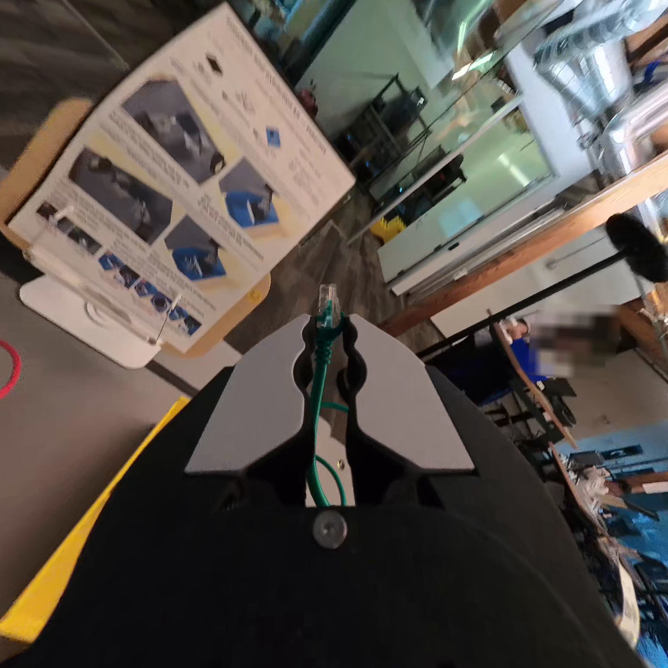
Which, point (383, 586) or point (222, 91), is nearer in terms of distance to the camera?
point (383, 586)

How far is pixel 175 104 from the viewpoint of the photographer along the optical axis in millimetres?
372

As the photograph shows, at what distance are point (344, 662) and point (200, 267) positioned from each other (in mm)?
479

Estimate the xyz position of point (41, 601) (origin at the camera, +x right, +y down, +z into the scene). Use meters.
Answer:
(-0.356, 0.325, 0.341)

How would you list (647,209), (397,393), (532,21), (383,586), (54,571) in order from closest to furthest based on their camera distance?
(383,586)
(397,393)
(54,571)
(532,21)
(647,209)

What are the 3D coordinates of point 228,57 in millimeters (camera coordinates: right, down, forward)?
(-146, -381, 386)

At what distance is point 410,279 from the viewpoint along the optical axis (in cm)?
426.1

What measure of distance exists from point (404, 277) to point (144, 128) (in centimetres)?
414.6

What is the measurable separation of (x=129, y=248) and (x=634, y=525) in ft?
22.124

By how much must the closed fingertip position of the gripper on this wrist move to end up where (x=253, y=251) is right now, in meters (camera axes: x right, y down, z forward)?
(-0.126, -0.125, 0.298)

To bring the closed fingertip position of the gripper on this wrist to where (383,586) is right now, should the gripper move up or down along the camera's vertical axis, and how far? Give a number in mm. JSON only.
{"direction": "down", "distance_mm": 46}

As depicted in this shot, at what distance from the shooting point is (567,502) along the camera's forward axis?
12.417ft

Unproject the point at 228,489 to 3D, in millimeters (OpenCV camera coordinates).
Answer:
(-23, 34, 61)

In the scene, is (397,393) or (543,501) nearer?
(543,501)

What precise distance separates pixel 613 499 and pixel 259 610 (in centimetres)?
508.8

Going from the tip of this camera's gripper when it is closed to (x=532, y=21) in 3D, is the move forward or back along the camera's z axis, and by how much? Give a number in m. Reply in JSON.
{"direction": "forward", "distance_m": 1.817}

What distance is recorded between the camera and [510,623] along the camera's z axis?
40 millimetres

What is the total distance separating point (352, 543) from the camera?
1.91 inches

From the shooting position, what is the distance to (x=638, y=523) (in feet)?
13.619

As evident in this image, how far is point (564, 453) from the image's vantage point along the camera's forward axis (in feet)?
13.046

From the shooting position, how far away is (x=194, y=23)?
367 mm

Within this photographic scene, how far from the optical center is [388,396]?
8.3cm

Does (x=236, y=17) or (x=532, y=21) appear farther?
(x=532, y=21)

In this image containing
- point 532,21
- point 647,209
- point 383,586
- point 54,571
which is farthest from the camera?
point 647,209

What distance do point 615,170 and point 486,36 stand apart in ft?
12.361

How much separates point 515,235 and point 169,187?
15.696ft

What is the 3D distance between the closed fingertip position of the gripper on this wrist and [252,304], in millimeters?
363
